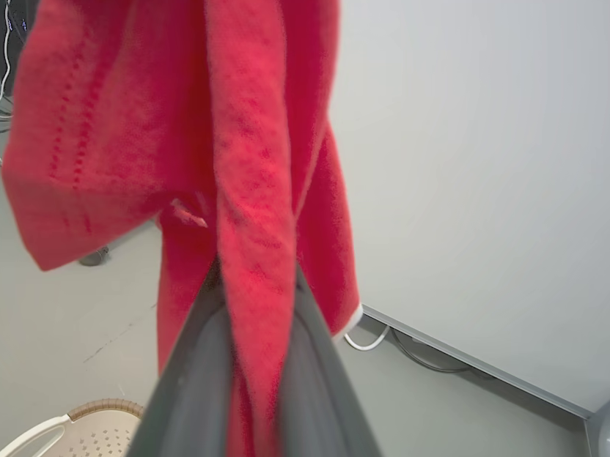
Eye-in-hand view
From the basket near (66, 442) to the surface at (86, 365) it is 217 mm.
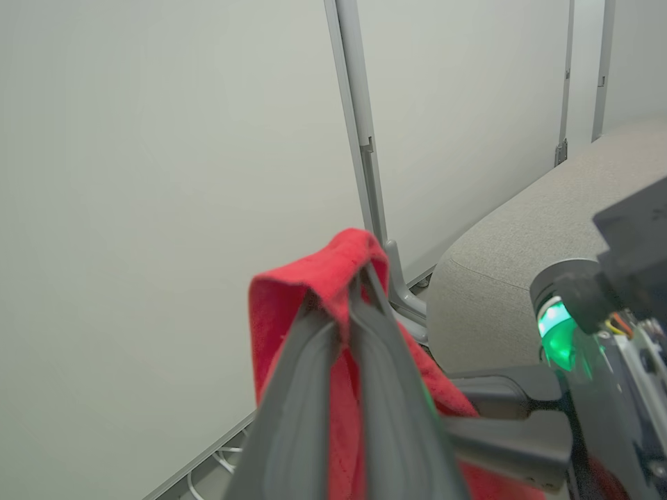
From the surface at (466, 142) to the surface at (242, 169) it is 679 mm.
